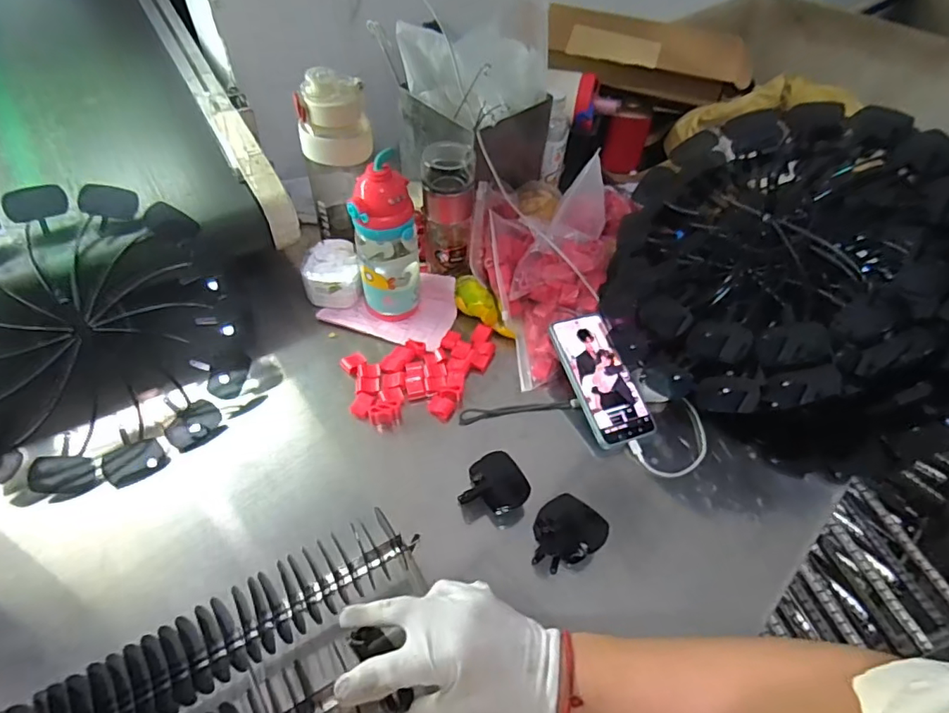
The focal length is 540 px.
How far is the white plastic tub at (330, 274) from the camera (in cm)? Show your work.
Opposite edges: (331, 238), (331, 308)
True size across the line of sight ≈ 9.5 cm
Size in the image = 308 − 238 = 70 px
Depth = focal length × true size ÷ size in the image = 540 × 9.5 ÷ 70 = 73.3 cm
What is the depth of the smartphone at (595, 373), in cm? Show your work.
Opposite edges: (570, 319), (628, 443)
True size across the line of sight ≈ 16.1 cm
Size in the image = √((628 − 570)² + (443 − 319)²) = 137 px
Depth = focal length × true size ÷ size in the image = 540 × 16.1 ÷ 137 = 63.5 cm
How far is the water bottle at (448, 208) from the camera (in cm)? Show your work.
Opposite edges: (449, 141), (449, 275)
True size across the line of sight ≈ 17.3 cm
Size in the image = 275 − 141 = 134 px
Depth = focal length × true size ÷ size in the image = 540 × 17.3 ÷ 134 = 69.7 cm
